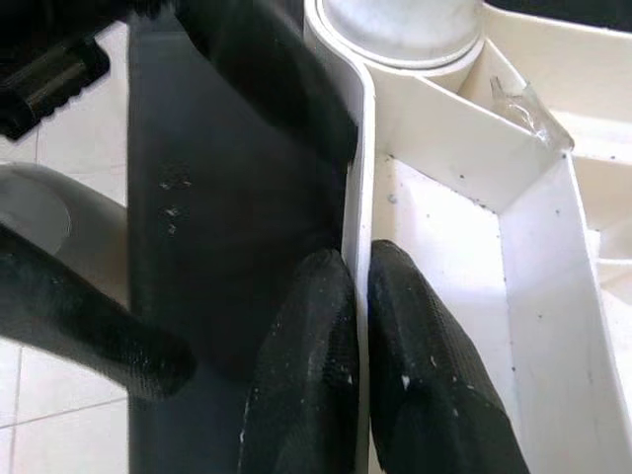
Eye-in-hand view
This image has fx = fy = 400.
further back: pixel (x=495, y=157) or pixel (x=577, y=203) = pixel (x=495, y=157)
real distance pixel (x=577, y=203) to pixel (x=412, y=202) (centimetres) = 6
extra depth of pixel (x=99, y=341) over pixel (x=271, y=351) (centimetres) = 2
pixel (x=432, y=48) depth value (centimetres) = 13
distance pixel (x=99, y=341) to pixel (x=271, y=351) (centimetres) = 5
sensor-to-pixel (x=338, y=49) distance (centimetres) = 12
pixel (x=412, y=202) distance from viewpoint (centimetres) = 16
